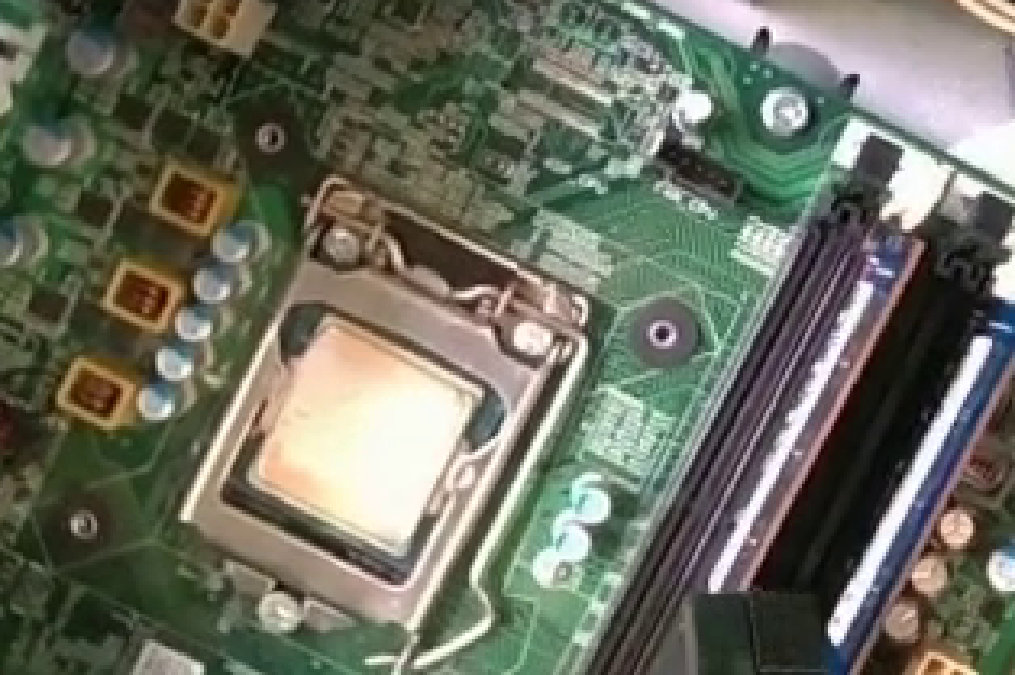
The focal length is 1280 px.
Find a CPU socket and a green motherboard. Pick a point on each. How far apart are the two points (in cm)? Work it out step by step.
CPU socket: pixel (399, 408), depth ≈ 21.7 cm
Green motherboard: pixel (147, 104), depth ≈ 21.8 cm
Gap in the image plane ≈ 6.8 cm
Depth gap = 21.8 - 21.7 = 0.1 cm
Total distance = √(gap in the image plane² + depth gap²) = √(6.8² + 0.1²) = 6.8 cm
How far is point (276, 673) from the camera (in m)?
0.22
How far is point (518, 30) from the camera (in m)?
0.22
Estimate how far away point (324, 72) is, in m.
0.22
